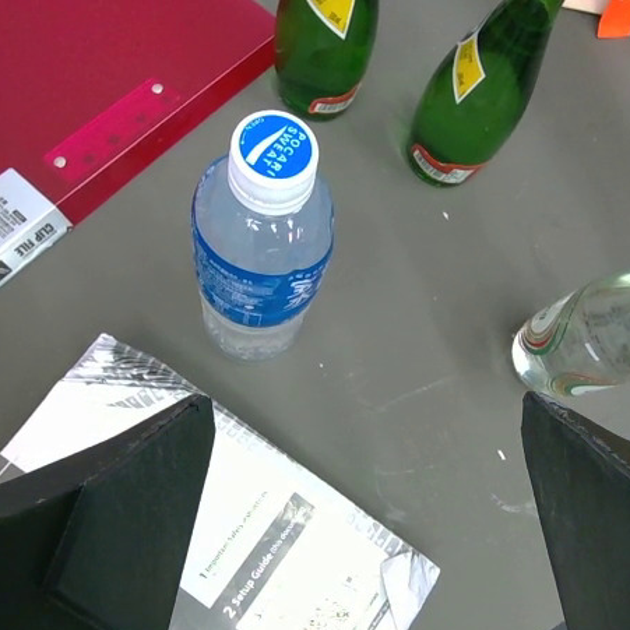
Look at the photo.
> Exercise: find the lateral displacement from the fingertips to the red folder located at (45, 101). Measure in centimeters. Just the number. Positive means right.
-22.2
> Exercise: find the lateral displacement from the fingertips to the white booklet located at (296, 583). Measure in centimeters. Just the number. Count right as positive.
-4.0
> Exercise: find the lateral displacement from the fingertips to the bottle located at (263, 206). Measure in centimeters. Just the number. Count right as positive.
-3.6
> Approach-axis distance from fingertips to the bottle located at (263, 206), please. Measure in centimeters. Just the number.
7.5
> Approach-axis distance from fingertips to the red folder located at (45, 101), please. Measure in centimeters. Just the number.
28.0
